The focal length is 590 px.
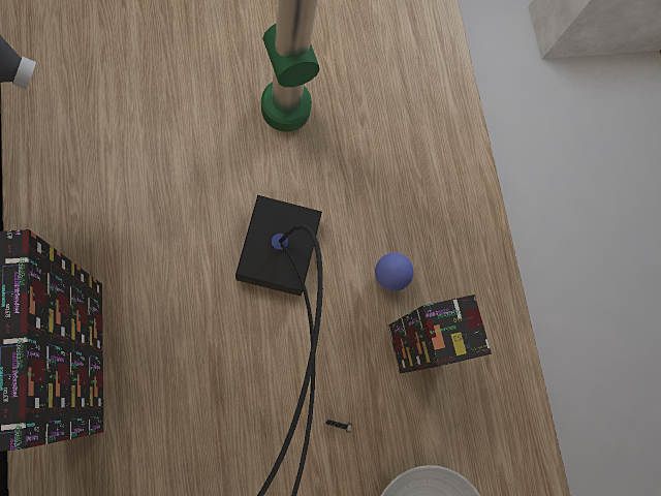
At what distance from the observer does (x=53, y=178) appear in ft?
2.842

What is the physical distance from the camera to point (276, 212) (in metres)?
0.854

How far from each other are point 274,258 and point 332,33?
0.410m

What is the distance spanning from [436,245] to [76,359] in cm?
52.9

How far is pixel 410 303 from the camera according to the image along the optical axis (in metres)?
0.884

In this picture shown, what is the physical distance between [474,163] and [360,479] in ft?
1.691

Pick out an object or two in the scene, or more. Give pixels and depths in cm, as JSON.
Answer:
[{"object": "box", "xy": [48, 345], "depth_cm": 59.8}, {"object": "ball", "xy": [394, 272], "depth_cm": 83.5}]

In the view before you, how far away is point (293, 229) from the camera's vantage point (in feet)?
2.573

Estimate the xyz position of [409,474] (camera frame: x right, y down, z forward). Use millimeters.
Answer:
(107, 306, 795)

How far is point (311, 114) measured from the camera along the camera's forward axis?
0.942 metres

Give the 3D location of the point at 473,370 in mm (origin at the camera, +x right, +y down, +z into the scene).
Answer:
(212, 181, 870)

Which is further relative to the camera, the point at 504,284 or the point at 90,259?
the point at 504,284

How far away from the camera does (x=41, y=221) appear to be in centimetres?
84.9

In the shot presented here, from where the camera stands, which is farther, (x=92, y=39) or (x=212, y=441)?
(x=92, y=39)

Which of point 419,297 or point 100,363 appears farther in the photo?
point 419,297

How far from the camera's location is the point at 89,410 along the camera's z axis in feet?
2.386

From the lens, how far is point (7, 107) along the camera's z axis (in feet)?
2.902

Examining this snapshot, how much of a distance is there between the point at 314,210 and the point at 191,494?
42.3 centimetres
